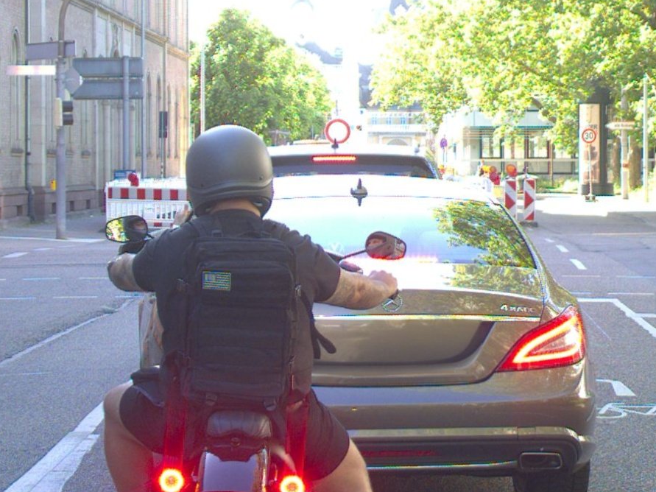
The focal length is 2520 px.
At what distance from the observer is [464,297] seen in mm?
9831

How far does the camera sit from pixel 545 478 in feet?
33.3

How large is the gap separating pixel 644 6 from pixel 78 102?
17.7m

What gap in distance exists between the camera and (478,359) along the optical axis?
961 cm

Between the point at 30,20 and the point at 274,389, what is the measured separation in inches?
2024

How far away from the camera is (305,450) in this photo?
728cm

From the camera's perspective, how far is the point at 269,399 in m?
7.10

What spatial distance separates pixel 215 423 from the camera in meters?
7.20

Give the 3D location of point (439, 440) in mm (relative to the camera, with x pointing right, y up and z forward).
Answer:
(425, -733, 9562)

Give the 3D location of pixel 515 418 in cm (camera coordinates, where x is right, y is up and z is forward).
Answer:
(72, -66, 965)

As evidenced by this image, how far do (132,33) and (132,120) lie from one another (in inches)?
100

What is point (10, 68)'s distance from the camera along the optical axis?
55.2 metres

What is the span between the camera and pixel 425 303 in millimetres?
9669

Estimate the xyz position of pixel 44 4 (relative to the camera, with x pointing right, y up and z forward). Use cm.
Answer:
(-671, 569, 5993)

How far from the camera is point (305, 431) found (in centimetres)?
717
